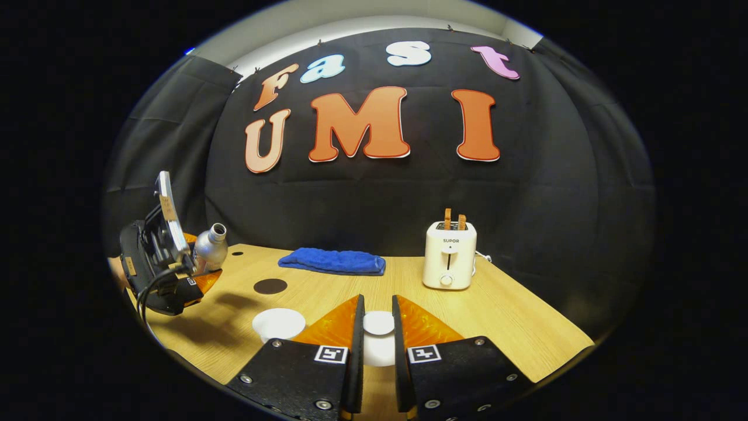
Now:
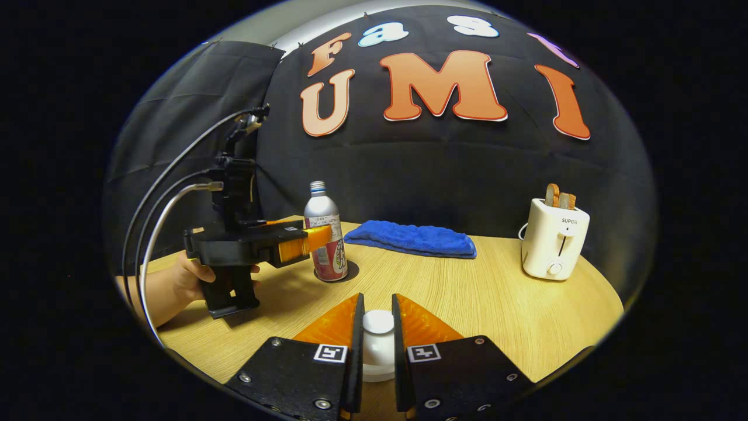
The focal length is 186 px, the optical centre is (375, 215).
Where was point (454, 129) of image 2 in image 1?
[365, 167]
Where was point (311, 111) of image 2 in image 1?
[253, 148]
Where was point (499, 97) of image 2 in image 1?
[405, 134]
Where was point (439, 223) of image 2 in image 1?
[358, 247]
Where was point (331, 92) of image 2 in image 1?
[270, 131]
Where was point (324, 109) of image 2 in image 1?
[263, 146]
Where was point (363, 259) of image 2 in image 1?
[290, 279]
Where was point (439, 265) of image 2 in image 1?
[350, 282]
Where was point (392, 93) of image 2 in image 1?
[316, 136]
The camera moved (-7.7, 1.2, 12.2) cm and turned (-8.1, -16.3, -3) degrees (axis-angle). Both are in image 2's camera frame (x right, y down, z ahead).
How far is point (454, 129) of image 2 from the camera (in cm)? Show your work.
In image 1: (365, 167)
Lens distortion: too large to triangulate
Depth ≈ 43.3 cm
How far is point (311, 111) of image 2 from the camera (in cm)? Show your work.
In image 1: (253, 148)
Lens distortion: too large to triangulate
Depth ≈ 64.1 cm
